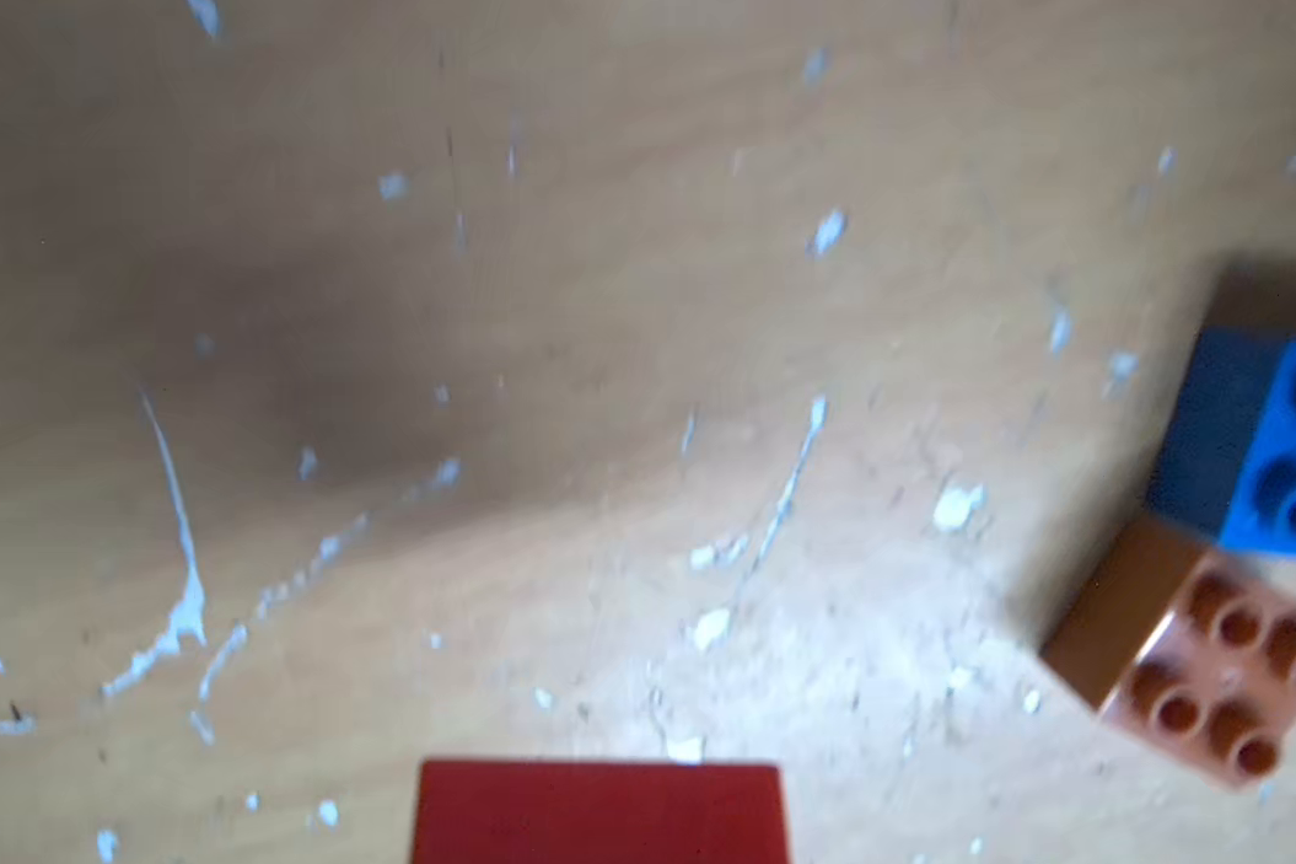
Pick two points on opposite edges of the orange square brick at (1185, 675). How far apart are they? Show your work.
Actual span ≈ 3.1 cm
Edges: (1146, 741), (1246, 572)
Apparent span = sqrt((1246 - 1146)^2 + (741 - 572)^2) = 196 px
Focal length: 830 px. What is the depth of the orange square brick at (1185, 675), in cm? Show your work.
Depth = focal length * actual span / apparent span = 830 * 3.1 / 196 = 13.1 cm
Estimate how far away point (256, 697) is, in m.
0.160
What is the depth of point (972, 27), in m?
0.135
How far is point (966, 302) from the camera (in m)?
0.145
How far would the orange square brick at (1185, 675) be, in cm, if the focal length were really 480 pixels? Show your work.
Depth = focal length * actual span / apparent span = 480 * 3.1 / 196 = 7.6 cm
